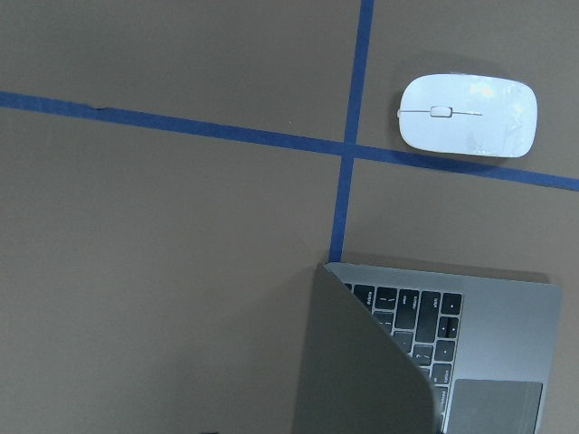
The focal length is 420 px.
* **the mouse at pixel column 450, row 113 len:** 4.3 inches.
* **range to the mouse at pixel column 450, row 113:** 12.2 inches.
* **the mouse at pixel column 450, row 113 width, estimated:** 2.3 inches.
